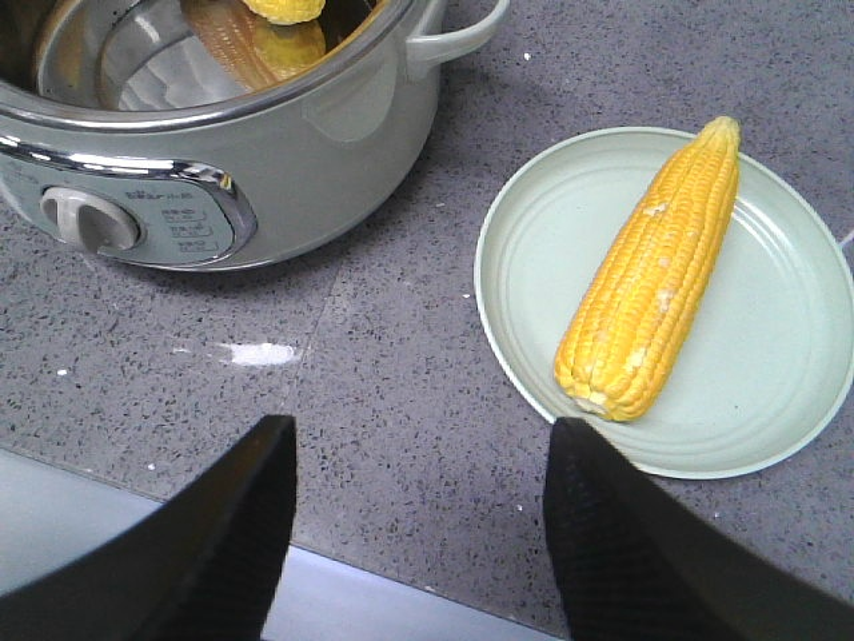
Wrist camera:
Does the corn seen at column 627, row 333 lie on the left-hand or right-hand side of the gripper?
right
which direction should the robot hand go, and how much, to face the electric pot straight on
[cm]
left by 8.8 cm / up by 2.3 cm
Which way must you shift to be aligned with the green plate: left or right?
right
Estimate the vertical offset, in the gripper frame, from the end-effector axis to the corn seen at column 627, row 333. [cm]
down by 5.5 cm
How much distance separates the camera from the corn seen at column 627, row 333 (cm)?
30.9 cm
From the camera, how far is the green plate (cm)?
34.4 cm
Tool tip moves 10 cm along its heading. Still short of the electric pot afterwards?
yes
